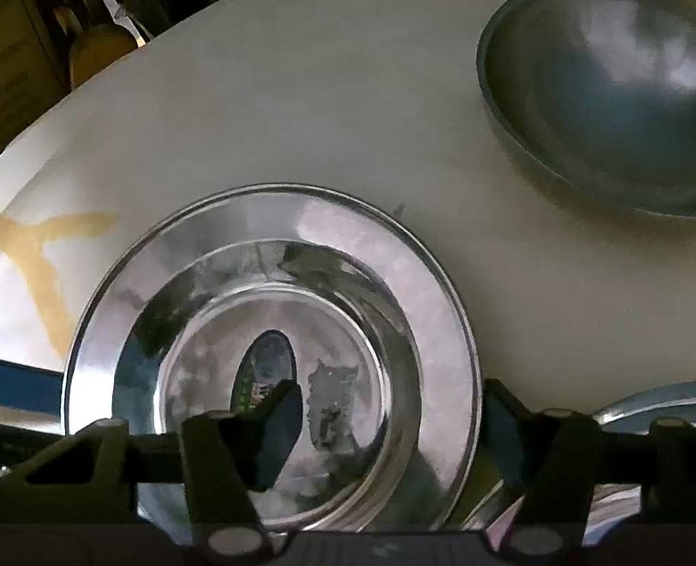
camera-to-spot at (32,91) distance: 10.3 in.
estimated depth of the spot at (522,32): 7.0 in.
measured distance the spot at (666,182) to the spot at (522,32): 3.2 in.
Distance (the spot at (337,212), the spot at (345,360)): 2.1 in.
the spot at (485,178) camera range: 7.9 in.
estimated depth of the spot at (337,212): 7.3 in.
